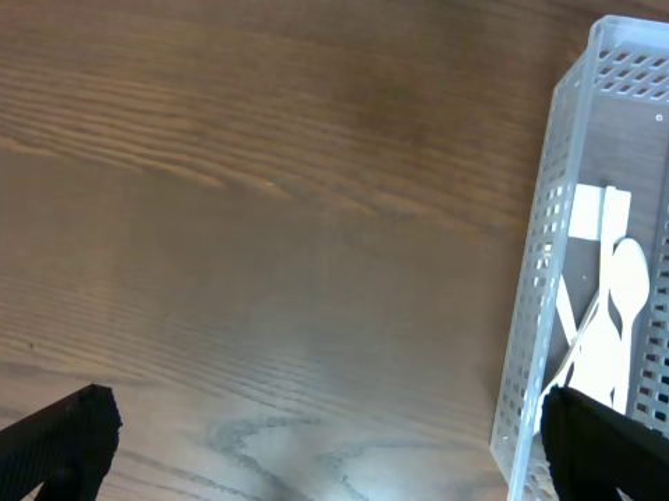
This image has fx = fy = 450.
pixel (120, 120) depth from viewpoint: 404 mm
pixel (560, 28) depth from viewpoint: 393 mm
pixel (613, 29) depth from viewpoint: 304 mm
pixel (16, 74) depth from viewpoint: 410 mm
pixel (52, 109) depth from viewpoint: 407 mm
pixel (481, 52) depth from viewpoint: 395 mm
